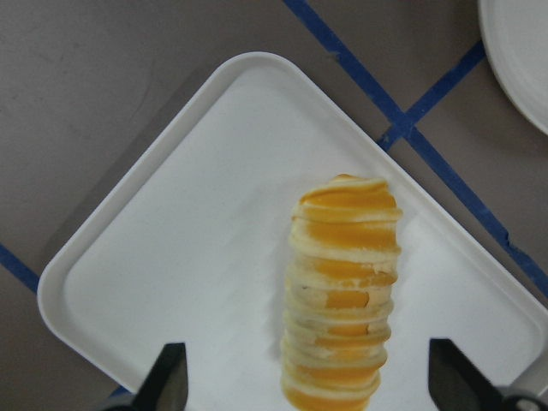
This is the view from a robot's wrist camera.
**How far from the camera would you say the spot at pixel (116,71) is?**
237 millimetres

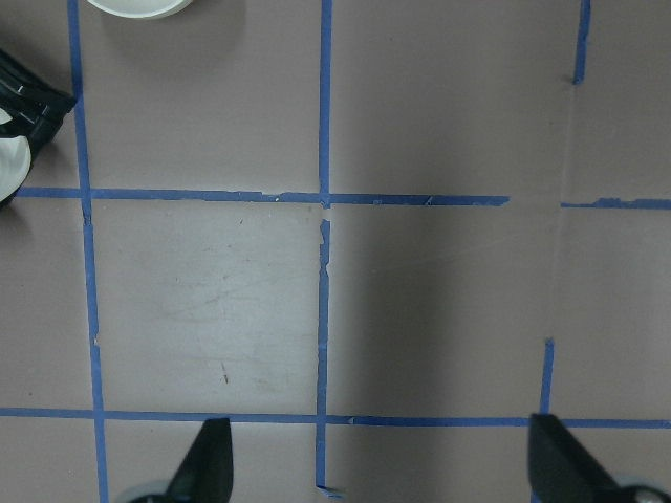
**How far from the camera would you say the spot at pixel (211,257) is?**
506 millimetres

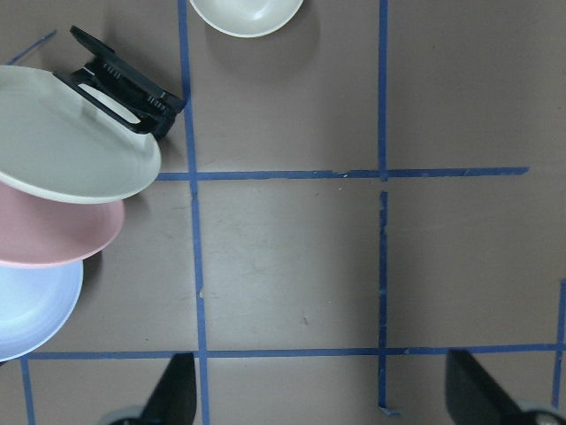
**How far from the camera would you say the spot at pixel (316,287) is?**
552 millimetres

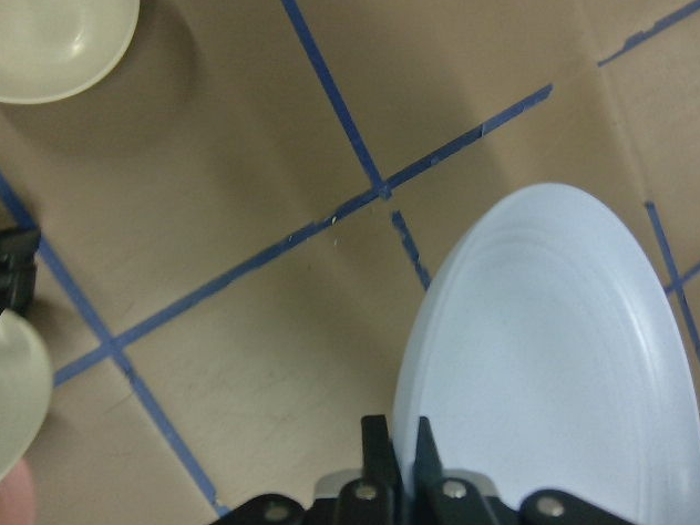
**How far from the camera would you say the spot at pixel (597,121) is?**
475 millimetres

